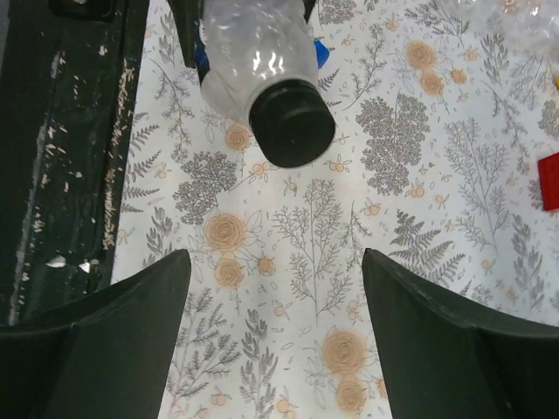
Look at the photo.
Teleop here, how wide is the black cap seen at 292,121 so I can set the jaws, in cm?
Probably around 2.8 centimetres.
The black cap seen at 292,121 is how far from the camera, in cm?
Roughly 12.0 centimetres.
